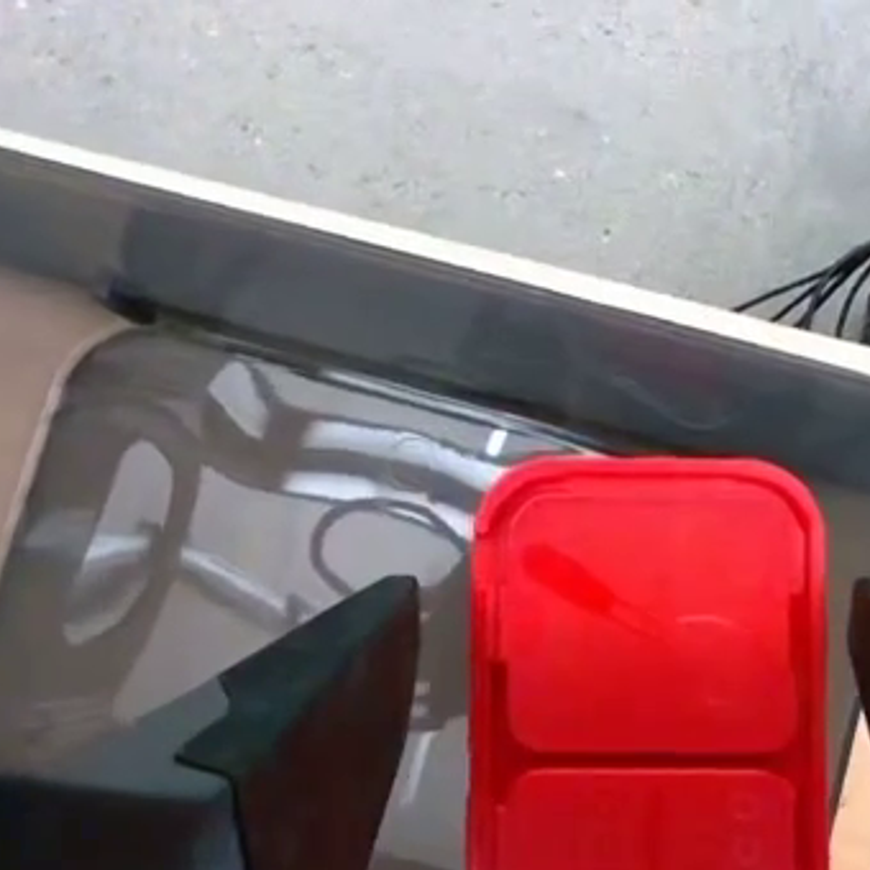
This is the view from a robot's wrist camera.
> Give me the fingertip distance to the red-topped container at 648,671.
Around 0.010 meters to the red-topped container at 648,671.
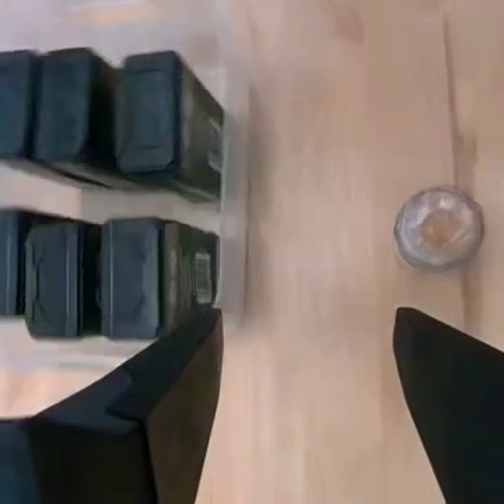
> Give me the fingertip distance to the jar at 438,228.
Around 0.138 meters to the jar at 438,228.
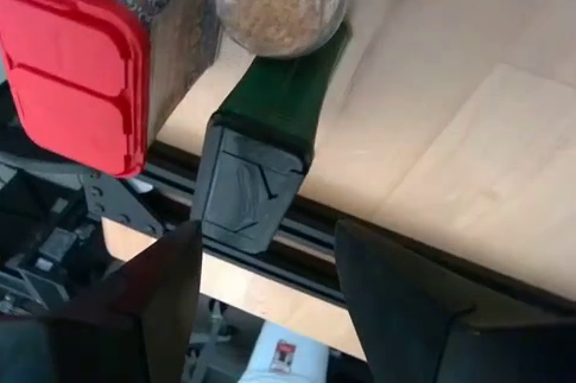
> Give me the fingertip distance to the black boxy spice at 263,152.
Around 0.026 meters to the black boxy spice at 263,152.
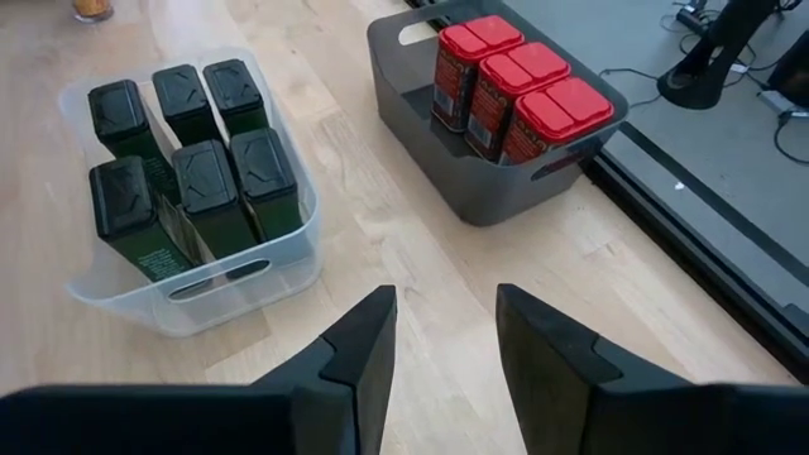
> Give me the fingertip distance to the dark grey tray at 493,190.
Around 0.193 meters to the dark grey tray at 493,190.
